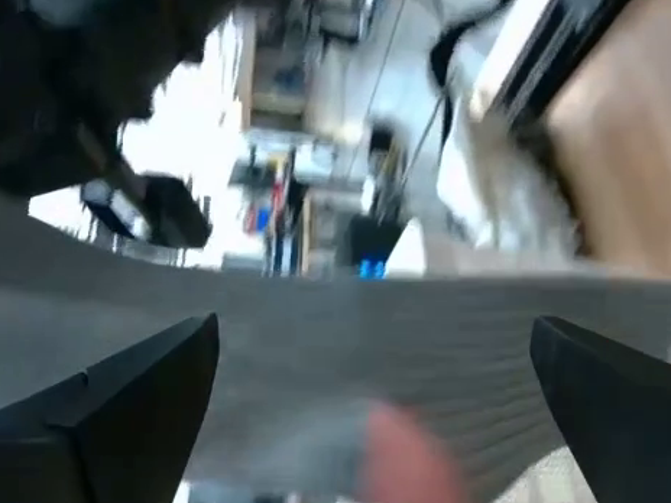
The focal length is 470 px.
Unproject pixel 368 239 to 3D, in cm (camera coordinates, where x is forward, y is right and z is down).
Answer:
(358.3, 25.1, -9.3)

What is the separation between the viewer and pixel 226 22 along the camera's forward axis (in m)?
0.232

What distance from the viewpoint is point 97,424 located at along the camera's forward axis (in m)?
0.063

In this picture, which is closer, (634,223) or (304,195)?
(634,223)

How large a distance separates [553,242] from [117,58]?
398 millimetres

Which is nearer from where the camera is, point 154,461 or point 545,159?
point 154,461

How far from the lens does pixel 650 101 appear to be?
0.407 m

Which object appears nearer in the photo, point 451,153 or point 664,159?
point 664,159

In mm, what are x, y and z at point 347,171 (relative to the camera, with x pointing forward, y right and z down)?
(4645, 125, -792)

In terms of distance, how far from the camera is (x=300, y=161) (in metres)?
4.470

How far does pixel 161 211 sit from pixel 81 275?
6.7 cm

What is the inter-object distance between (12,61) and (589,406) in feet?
0.647

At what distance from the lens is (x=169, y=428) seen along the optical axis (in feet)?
0.269

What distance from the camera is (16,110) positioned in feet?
0.544

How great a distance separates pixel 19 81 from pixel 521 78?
0.584 m

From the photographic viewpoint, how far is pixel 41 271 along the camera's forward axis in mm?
165

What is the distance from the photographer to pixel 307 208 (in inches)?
167.84
